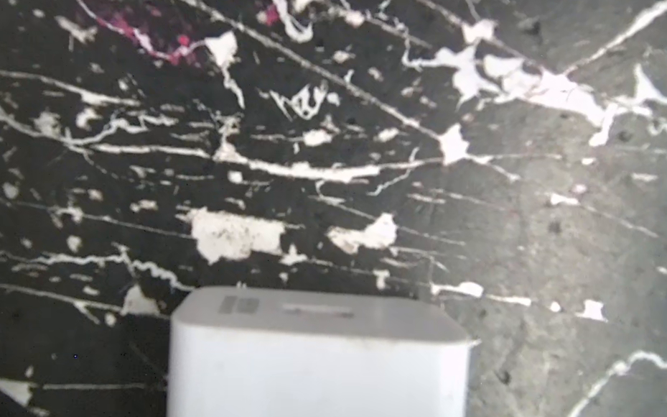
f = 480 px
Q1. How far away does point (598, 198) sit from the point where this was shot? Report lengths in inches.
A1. 4.2

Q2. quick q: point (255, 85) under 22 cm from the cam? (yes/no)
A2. Yes

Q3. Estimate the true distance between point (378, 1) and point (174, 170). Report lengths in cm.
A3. 5.5

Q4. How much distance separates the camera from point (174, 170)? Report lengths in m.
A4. 0.100

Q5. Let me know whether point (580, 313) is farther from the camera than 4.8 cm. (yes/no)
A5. Yes

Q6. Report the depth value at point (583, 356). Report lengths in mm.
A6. 110

